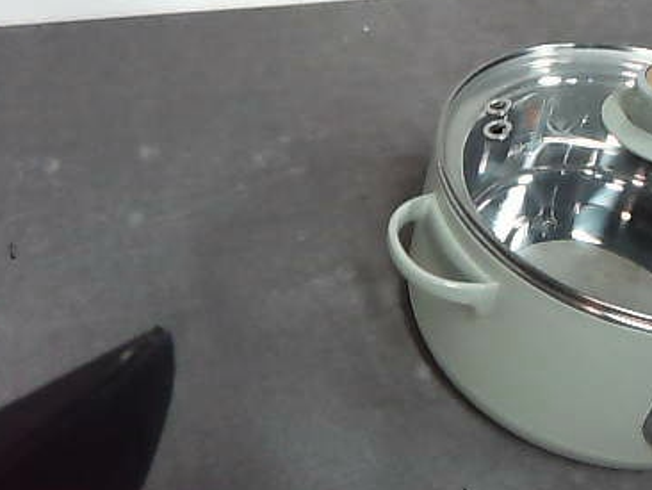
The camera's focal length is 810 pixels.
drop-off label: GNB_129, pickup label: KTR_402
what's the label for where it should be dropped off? GNB_129
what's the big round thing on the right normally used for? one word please cooking
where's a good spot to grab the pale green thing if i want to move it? by its side handles
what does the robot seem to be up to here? it might be reaching toward the cookware on the grey surface, but it's hard to tell from one photo.
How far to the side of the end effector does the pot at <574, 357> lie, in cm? 6.2 cm right
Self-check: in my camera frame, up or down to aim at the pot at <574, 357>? down
